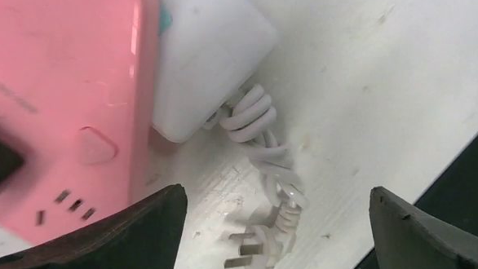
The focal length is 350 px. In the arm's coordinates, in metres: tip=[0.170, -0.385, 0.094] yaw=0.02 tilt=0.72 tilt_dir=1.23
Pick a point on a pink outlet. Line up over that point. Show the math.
Pink outlet: at (42, 75)
Spot straight below the gripper: (249, 158)
Offset right in the picture: about -0.086 m
Offset up in the picture: about 0.049 m
Picture right, in the arm's axes = (cos(yaw), sin(yaw)) = (cos(0.02), sin(0.02)) = (1.000, 0.020)
Picture up, in the arm's axes = (-sin(yaw), cos(yaw)) = (-0.020, 1.000)
Move = offset right * picture right + offset up * picture up = -0.086 * (1.000, 0.020) + 0.049 * (-0.020, 1.000) = (-0.087, 0.047) m
Goal = tip + move = (0.170, -0.385) + (-0.087, 0.047) = (0.083, -0.338) m
Distance to move = sqrt((-0.087)^2 + 0.047^2) = 0.099 m
Already lined up (within 0.02 m)? 0.099 >= 0.02, so no
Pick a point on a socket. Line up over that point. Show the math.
Socket: at (205, 50)
Spot straight below the gripper: (249, 158)
Offset right in the picture: about -0.024 m
Offset up in the picture: about 0.059 m
Picture right, in the arm's axes = (cos(yaw), sin(yaw)) = (cos(0.02), sin(0.02)) = (1.000, 0.020)
Picture up, in the arm's axes = (-sin(yaw), cos(yaw)) = (-0.020, 1.000)
Move = offset right * picture right + offset up * picture up = -0.024 * (1.000, 0.020) + 0.059 * (-0.020, 1.000) = (-0.025, 0.059) m
Goal = tip + move = (0.170, -0.385) + (-0.025, 0.059) = (0.145, -0.326) m
Distance to move = sqrt((-0.025)^2 + 0.059^2) = 0.064 m
Already lined up (within 0.02 m)? 0.064 >= 0.02, so no
